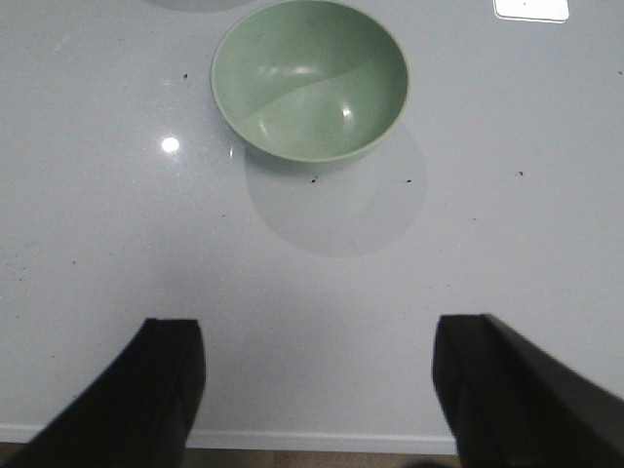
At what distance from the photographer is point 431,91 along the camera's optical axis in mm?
399

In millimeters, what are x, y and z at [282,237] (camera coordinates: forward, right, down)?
(343, -19, 11)

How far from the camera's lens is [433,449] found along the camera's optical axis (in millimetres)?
295

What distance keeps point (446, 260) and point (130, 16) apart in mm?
329

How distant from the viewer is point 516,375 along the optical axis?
0.09 m

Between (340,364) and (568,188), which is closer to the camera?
(340,364)

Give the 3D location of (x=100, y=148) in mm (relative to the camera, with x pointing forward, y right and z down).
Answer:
(362, -156, -55)

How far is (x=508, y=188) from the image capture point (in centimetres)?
36.7

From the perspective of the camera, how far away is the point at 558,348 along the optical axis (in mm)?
323

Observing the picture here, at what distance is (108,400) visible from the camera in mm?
82

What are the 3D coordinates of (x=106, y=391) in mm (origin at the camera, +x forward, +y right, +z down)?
(84, -35, 29)

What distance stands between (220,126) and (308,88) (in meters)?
0.08

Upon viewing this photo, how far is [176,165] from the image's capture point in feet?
1.18

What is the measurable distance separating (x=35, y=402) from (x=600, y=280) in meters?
0.38

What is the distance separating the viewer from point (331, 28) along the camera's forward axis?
1.208 ft

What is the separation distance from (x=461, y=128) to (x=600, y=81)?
135mm

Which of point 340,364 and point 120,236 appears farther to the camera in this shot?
point 120,236

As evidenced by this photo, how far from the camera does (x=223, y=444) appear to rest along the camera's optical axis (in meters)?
0.29

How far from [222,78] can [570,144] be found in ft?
0.90

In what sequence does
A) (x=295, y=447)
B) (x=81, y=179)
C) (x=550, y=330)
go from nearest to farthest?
(x=295, y=447)
(x=550, y=330)
(x=81, y=179)

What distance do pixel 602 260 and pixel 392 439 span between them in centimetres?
19.8

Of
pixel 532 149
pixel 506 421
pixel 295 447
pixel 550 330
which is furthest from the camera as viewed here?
pixel 532 149

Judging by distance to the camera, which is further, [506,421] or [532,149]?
[532,149]
